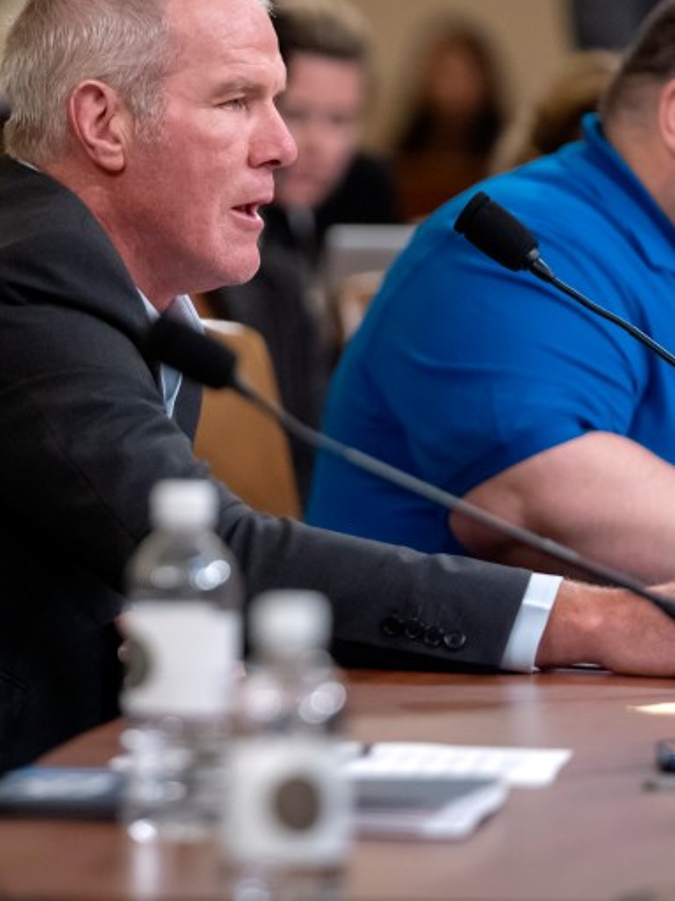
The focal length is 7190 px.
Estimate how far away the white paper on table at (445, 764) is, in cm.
478.5
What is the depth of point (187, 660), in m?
4.619
